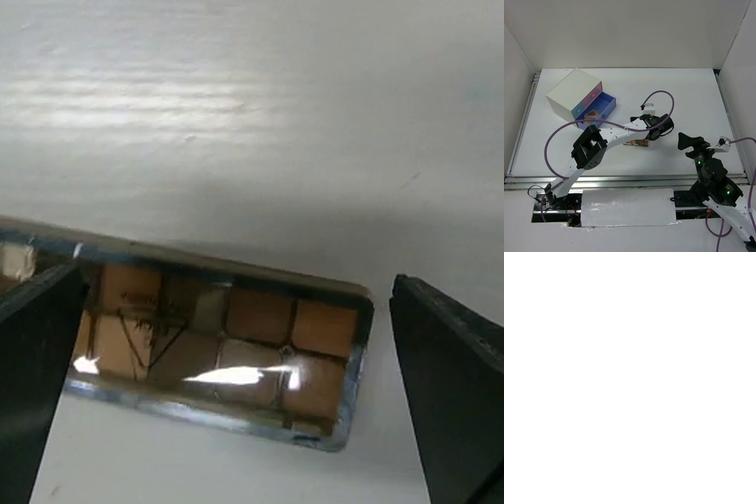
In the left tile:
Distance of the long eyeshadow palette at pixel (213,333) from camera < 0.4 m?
yes
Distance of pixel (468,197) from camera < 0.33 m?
yes
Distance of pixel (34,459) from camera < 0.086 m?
no
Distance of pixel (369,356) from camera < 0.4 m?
yes
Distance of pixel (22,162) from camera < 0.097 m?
no
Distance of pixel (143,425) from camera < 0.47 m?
yes
